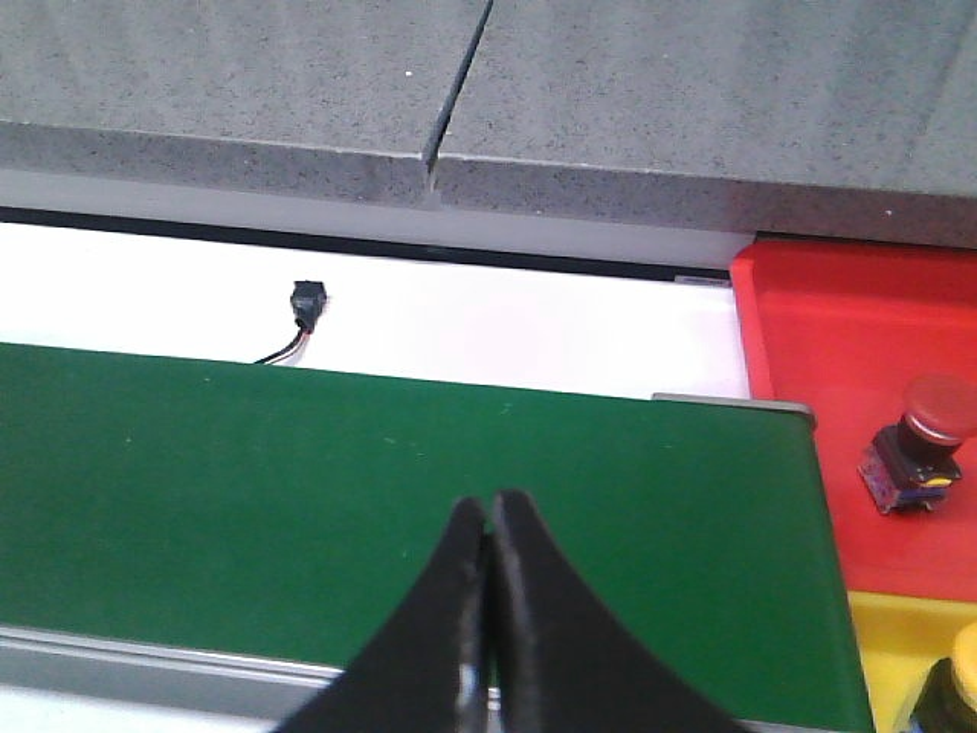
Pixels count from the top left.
(1) Report the distance the red button at column 919, row 443 lies ahead of the fingertips along the gripper's heading. Give it in cm. Answer in a sentence.
Solution: Measured along the approach axis, the fingertips are short of the red button at column 919, row 443 by 24.1 centimeters.
(2) Say how the jaws should travel, in their own frame, to arrive at the yellow tray at column 893, row 649. Give it in cm. Answer in a sentence.
Solution: Reaching the yellow tray at column 893, row 649 means the fingers travel 18.8 centimeters right, 18.6 centimeters down and 18.8 centimeters forward.
(3) How big is the gap between the gripper tips and the belt at column 307, row 475 (cm)? Answer in a sentence.
Solution: The belt at column 307, row 475 lies roughly 24.8 centimeters from the fingertips.
(4) How far laterally do the gripper fingers have to travel to be aligned with the red button at column 919, row 443 (cm)? Answer in a sentence.
Solution: The TCP must translate sideways to align with the red button at column 919, row 443, by 21.2 centimeters right.
